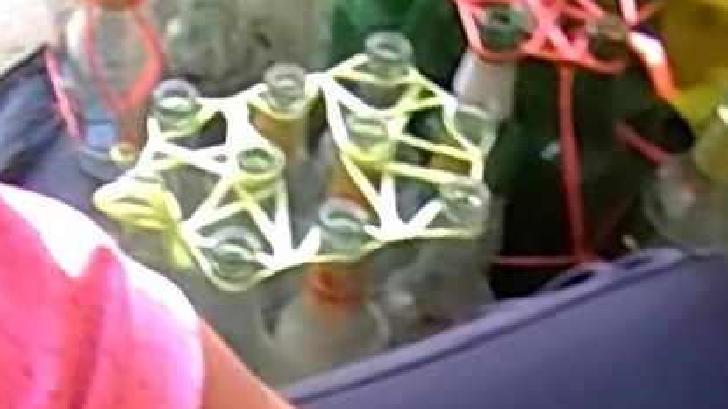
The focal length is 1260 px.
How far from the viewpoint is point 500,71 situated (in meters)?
0.820

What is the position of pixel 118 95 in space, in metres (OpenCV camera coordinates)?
(-0.183, -0.081, 0.929)

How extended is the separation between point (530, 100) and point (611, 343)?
0.571m

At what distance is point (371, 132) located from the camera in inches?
29.53

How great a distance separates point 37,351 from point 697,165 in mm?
649

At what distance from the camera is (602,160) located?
2.848ft

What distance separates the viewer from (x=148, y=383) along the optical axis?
279 millimetres

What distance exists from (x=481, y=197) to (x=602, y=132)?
0.161 metres

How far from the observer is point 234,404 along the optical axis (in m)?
0.296

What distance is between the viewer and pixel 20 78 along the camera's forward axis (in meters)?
1.054

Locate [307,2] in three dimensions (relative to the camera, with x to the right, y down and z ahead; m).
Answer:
(-0.044, -0.157, 0.979)

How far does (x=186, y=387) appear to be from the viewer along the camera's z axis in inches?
11.23

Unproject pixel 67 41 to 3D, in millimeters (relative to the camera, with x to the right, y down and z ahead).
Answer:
(-233, -128, 975)

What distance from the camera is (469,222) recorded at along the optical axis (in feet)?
2.370

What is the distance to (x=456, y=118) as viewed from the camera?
2.494 feet
